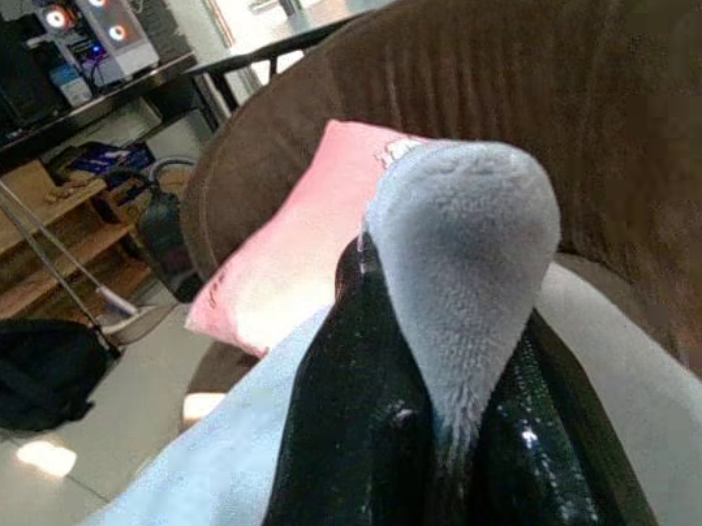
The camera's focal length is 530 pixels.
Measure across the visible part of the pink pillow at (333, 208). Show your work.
Actual span: about 35.6 cm
Edges: (231, 343), (392, 130)
Span in the image = sqrt((392 - 231)^2 + (343 - 130)^2) = 267 px
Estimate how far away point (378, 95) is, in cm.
82.7
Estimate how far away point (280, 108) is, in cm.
86.6
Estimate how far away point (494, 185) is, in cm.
6.1
